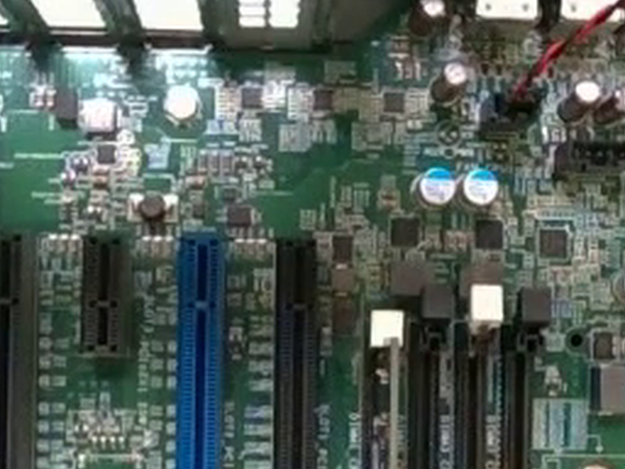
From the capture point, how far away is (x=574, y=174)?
22.0 centimetres

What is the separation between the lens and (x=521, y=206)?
219 mm

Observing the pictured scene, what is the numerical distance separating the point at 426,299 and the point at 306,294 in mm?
26

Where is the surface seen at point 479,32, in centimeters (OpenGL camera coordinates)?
(3.7, 4.4, -21.7)

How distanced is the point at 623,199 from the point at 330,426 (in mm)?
84

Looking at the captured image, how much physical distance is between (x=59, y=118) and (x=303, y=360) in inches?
2.96

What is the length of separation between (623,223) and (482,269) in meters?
0.036

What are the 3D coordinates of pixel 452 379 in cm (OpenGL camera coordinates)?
(3.1, -3.2, -21.2)

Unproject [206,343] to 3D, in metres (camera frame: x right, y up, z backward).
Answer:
(-0.022, -0.023, -0.201)

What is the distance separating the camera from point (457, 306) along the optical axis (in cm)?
21.2

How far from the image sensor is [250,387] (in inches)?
8.27

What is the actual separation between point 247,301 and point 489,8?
0.265 ft

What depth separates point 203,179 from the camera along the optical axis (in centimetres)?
21.6

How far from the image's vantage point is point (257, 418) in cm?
20.9

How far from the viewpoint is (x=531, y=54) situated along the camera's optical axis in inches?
8.78

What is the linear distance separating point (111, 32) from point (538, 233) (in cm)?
10.4

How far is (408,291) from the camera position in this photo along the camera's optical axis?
209mm

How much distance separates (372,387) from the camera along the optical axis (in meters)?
0.211
